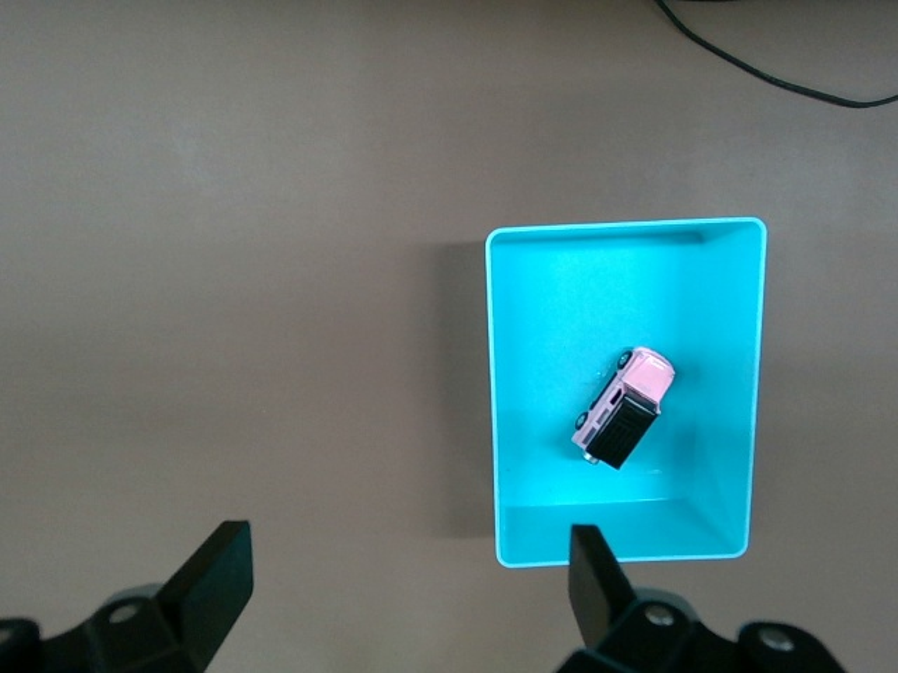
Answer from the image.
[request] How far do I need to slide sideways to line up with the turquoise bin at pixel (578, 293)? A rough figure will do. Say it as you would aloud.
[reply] right fifteen centimetres
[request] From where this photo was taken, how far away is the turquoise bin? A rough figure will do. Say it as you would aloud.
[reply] fifty-seven centimetres
